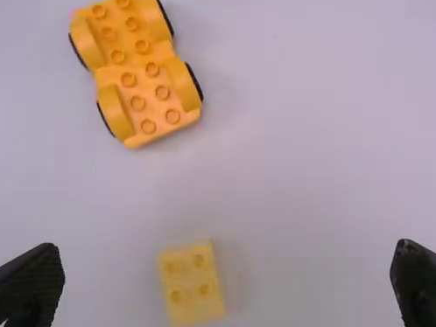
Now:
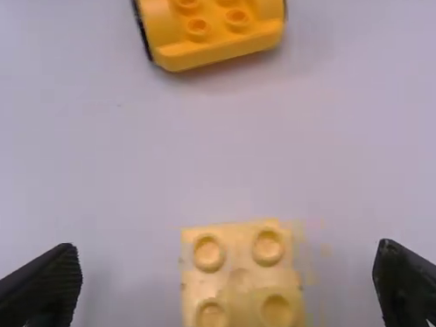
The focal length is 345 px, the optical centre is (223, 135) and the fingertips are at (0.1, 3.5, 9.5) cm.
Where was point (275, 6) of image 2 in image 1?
[195, 103]
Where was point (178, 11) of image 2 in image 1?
[131, 114]
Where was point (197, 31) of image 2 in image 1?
[147, 129]
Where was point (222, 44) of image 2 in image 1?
[165, 132]
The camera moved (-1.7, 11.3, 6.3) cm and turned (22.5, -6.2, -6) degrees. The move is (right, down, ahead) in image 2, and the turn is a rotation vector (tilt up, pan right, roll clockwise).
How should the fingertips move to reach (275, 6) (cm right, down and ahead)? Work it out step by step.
Same point in image 1: (195, 103)
Lens distortion: small
With the camera's turn undone = (195, 103) rotated by (-22.5, 6.2, 6) degrees = (229, 241)
Shift in y = 241 - 6 = 235 px
Pixels from centre = 241 - 135 = 106 px
Depth = (focal length · move down - pixels from centre · move ahead) / shift = (345 · 11.3 - 106 · 6.3) / 235 = (3898.5 - 667.8) / 235 = 3230.7 / 235 = 13.7 cm
Right of the camera = (x - centre x) · depth / focal length = (275 - 223) · 13.7 / 345 = 2.1 cm
Down from the camera = (y - centre y) · depth / focal length = (6 - 135) · 13.7 / 345 = -5.1 cm
From the fingertips = (right, down, depth) - fingertips = (2.1, -5.1, 13.7) - (0.1, 3.5, 9.5) = (2.0, -8.6, 4.2) cm
Between the fingers? no
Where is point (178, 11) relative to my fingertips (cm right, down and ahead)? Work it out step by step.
Same point in image 1: (131, 114)
Lens distortion: small
With the camera's turn undone = (131, 114) rotated by (-22.5, 6.2, 6) degrees = (162, 245)
Shift in y = 245 - 11 = 234 px
Pixels from centre = 245 - 135 = 110 px
Depth = (focal length · move down - pixels from centre · move ahead) / shift = (345 · 11.3 - 110 · 6.3) / 234 = (3898.5 - 693) / 234 = 3205.5 / 234 = 13.7 cm
Right of the camera = (x - centre x) · depth / focal length = (178 - 223) · 13.7 / 345 = -1.8 cm
Down from the camera = (y - centre y) · depth / focal length = (11 - 135) · 13.7 / 345 = -4.9 cm
From the fingertips = (right, down, depth) - fingertips = (-1.8, -4.9, 13.7) - (0.1, 3.5, 9.5) = (-1.9, -8.4, 4.2) cm
Between the fingers? no
